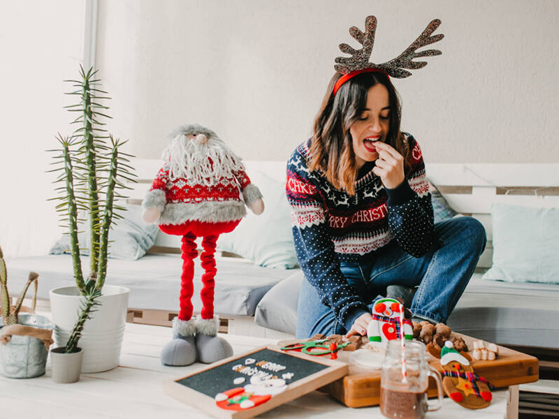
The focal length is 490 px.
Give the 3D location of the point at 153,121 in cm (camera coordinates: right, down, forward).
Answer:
(-65, -46, 253)

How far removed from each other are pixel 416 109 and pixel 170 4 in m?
1.36

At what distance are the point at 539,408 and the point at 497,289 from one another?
337 mm

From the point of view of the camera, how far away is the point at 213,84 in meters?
2.44

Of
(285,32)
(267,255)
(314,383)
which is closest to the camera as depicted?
(314,383)

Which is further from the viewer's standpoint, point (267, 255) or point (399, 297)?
point (267, 255)

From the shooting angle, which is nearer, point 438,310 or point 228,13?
point 438,310

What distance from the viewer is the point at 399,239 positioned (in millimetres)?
1173

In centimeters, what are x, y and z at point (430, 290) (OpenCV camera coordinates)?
(34, 18, 111)

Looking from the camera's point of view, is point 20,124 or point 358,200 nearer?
point 358,200

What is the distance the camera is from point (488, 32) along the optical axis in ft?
6.72

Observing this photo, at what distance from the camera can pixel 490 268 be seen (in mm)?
1807

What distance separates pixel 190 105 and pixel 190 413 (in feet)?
6.62

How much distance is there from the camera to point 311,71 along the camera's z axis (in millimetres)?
2279

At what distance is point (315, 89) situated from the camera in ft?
7.48

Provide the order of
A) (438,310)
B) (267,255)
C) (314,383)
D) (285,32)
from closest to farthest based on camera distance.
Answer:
(314,383) → (438,310) → (267,255) → (285,32)

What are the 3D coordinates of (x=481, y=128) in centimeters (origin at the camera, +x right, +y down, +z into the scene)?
(85, -34, 207)

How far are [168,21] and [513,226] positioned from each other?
190 cm

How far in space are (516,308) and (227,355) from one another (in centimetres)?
80

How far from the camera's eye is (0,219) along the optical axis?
215cm

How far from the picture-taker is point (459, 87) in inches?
82.1

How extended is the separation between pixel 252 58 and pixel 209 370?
74.8 inches

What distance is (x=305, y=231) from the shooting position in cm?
116
